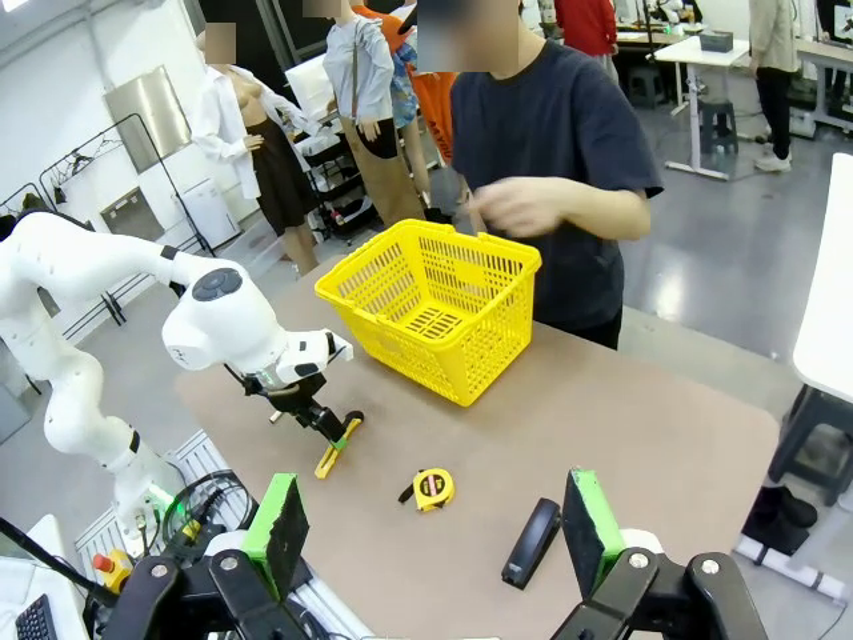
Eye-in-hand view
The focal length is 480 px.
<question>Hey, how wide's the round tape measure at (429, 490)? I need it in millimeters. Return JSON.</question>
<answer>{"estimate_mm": 65}</answer>
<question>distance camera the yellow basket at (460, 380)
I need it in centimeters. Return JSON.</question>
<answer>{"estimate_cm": 74.1}</answer>
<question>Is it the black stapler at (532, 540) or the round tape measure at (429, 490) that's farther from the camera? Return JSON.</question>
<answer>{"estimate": "round tape measure"}</answer>
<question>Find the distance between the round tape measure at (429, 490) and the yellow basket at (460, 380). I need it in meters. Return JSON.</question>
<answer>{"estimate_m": 0.173}</answer>
